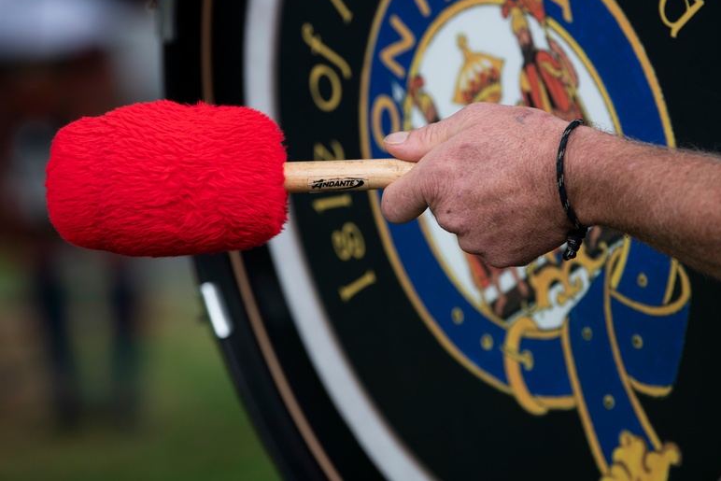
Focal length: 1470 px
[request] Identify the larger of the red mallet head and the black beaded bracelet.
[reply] the red mallet head
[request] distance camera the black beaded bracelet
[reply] 827 mm
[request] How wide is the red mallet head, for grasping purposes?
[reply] 90 mm
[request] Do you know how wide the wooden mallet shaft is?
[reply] 18 mm
